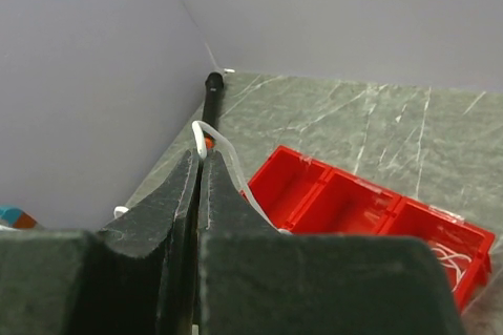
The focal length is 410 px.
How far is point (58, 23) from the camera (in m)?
0.85
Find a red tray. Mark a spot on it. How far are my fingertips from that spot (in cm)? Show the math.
Where the fingertips would meet: pixel (202, 159), depth ≈ 14.9 cm
Red tray: pixel (307, 196), depth ≈ 66.0 cm
Ahead = object depth - fingertip depth = 66.0 - 14.9 = 51.1 cm
Right of the fingertips ≈ 14.9 cm
Down from the fingertips ≈ 12.4 cm
Distance = sqrt(ahead^2 + right^2 + down^2) = sqrt(51.1^2 + 14.9^2 + 12.4^2) = 54.7 cm
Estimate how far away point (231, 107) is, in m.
1.05
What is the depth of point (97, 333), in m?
0.04
